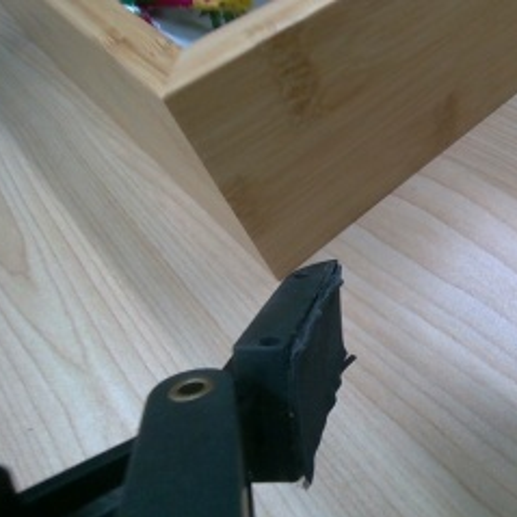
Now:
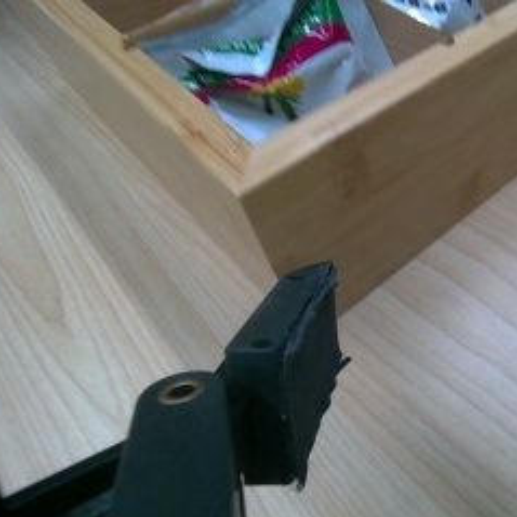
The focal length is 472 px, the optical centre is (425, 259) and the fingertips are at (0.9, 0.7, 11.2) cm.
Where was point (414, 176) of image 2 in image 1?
[376, 94]
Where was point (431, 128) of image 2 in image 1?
[389, 36]
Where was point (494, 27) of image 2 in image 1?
out of view
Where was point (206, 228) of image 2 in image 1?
[169, 171]
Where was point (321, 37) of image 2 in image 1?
out of view
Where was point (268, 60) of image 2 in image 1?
out of view
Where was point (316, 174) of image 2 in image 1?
[255, 79]
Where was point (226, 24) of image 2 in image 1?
out of view
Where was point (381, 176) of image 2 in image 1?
[336, 90]
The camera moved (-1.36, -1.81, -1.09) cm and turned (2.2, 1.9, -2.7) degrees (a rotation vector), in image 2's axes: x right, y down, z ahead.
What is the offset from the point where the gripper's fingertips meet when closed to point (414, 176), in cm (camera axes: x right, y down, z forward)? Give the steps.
In image 1: (376, 94)
Lens distortion: small
With the camera's turn undone = (376, 94) rotated by (-2.2, -1.9, 2.7) degrees = (368, 111)
Parallax in y = 111 - 176 = -65 px
Pixels from centre = 111 - 259 = -148 px
Depth = (focal length * move down - pixels from centre * move ahead) / parallax = (472 * (-1.81) - (-148) * (-1.09)) / (-65) = (-854.32 - 161.32) / (-65) = -1015.64 / (-65) = 15.6 cm
Right of the camera = (x - centre x) * depth / focal length = (414 - 425) * 15.6 / 472 = -0.4 cm
Down from the camera = (y - centre y) * depth / focal length = (176 - 259) * 15.6 / 472 = -2.7 cm
Offset = (right, down, depth) - fingertips = (-0.4, -2.7, 15.6) - (0.9, 0.7, 11.2) = (-1.3, -3.4, 4.4) cm
Between the fingers? no
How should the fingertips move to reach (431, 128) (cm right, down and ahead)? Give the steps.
In image 1: (389, 36)
Lens distortion: small
With the camera's turn undone = (389, 36) rotated by (-2.2, -1.9, 2.7) degrees = (384, 55)
Parallax in y = 55 - 128 = -73 px
Pixels from centre = 55 - 259 = -204 px
Depth = (focal length * move down - pixels from centre * move ahead) / parallax = (472 * (-1.81) - (-204) * (-1.09)) / (-73) = (-854.32 - 222.36) / (-73) = -1076.68 / (-73) = 14.7 cm
Right of the camera = (x - centre x) * depth / focal length = (431 - 425) * 14.7 / 472 = 0.2 cm
Down from the camera = (y - centre y) * depth / focal length = (128 - 259) * 14.7 / 472 = -4.1 cm
Offset = (right, down, depth) - fingertips = (0.2, -4.1, 14.7) - (0.9, 0.7, 11.2) = (-0.7, -4.8, 3.5) cm
Between the fingers? no
